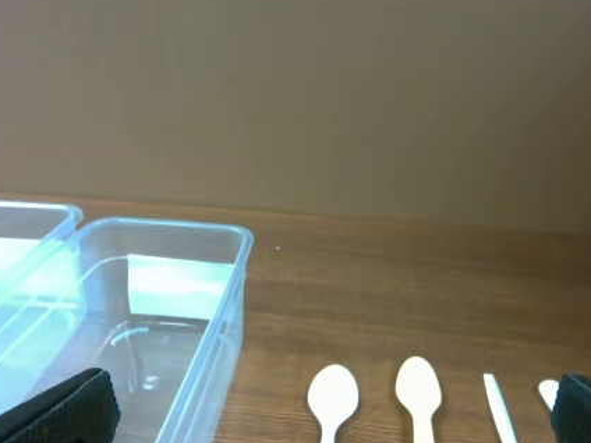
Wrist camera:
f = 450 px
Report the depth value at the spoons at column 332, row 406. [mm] 318 mm
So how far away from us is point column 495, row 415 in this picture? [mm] 313 mm
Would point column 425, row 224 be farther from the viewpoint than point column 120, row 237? yes
